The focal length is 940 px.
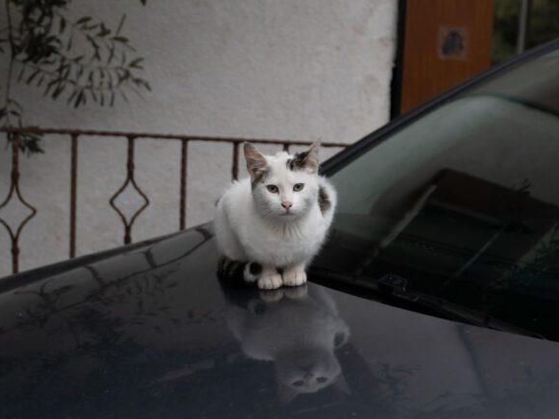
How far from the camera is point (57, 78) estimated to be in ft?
13.5

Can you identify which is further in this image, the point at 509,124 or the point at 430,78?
the point at 430,78

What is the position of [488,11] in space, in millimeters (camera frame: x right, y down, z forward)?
(1010, -959, 4580)

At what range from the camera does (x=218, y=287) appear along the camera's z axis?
186 cm

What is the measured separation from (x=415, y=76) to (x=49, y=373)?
130 inches

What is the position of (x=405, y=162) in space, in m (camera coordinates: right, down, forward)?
(0.31, -0.11, 2.31)

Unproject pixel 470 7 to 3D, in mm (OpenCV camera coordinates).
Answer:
(907, -963, 4506)

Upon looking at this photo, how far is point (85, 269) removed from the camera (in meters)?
2.06

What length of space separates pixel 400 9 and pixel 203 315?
9.92 feet

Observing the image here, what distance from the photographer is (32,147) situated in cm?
398

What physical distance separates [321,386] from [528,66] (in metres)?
1.33

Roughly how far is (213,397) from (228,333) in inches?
9.8

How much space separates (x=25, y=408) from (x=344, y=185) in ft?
3.66

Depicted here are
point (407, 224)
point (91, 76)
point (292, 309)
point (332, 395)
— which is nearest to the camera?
point (332, 395)

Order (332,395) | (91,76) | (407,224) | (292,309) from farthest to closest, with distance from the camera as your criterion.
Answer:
1. (91,76)
2. (407,224)
3. (292,309)
4. (332,395)

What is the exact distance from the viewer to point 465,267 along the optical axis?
186 cm

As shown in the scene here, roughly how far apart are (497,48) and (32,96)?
8767 mm

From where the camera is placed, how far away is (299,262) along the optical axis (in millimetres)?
1844

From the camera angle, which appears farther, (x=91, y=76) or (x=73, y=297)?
(x=91, y=76)

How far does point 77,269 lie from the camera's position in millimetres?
2077

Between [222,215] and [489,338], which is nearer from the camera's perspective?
[489,338]

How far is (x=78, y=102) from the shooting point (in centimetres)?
408

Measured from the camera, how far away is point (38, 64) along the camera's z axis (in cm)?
418
